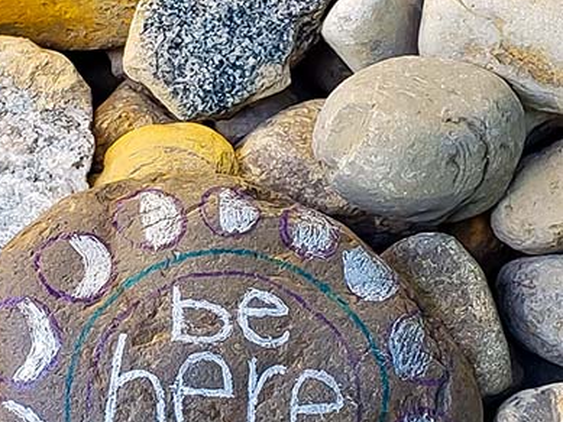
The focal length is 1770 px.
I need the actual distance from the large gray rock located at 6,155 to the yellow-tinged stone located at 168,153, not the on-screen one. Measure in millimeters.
35 mm

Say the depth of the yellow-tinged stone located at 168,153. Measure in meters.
0.366 m

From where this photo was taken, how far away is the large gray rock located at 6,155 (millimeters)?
372 mm

